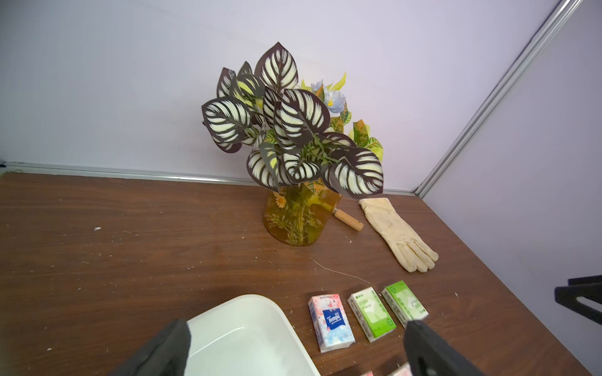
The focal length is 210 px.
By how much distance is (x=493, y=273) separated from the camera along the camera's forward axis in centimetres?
67.4

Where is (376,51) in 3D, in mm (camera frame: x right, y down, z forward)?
(172, -325, 479)

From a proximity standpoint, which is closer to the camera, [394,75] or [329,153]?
[329,153]

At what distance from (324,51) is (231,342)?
0.52 m

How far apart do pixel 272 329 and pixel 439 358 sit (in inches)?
10.51

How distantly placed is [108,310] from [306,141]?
33.8 centimetres

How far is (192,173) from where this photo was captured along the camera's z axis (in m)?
0.53

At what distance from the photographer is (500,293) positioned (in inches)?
22.26

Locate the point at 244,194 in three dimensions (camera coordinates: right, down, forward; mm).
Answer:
(-142, -22, 530)

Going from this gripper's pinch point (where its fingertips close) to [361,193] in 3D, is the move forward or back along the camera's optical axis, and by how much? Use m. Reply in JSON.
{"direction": "forward", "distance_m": 0.176}

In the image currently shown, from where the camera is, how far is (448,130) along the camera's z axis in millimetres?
732

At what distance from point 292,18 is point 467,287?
2.298ft

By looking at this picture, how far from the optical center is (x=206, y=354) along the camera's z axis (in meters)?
0.28

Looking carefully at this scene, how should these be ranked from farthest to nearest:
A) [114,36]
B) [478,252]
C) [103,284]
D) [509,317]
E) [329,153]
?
[478,252]
[509,317]
[114,36]
[103,284]
[329,153]

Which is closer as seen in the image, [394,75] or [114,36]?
[114,36]

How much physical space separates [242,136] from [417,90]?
0.56 m

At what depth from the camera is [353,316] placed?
0.39 m

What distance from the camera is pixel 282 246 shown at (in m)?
0.45

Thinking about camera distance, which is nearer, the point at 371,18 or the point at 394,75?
the point at 371,18

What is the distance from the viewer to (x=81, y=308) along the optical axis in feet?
0.91

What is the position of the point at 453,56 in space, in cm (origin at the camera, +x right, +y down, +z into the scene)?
(40.5, -36.8, 56.0)

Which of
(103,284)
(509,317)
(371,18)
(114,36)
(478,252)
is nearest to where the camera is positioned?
(103,284)

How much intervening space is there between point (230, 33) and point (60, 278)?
448 millimetres

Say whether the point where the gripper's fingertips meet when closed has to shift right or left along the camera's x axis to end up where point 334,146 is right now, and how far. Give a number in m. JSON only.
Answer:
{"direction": "right", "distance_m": 0.042}

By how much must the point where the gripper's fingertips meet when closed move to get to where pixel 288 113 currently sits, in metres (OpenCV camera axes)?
(-0.014, -0.145, 0.141)

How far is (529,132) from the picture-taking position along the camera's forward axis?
0.62 m

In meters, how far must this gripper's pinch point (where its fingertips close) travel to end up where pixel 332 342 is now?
0.27
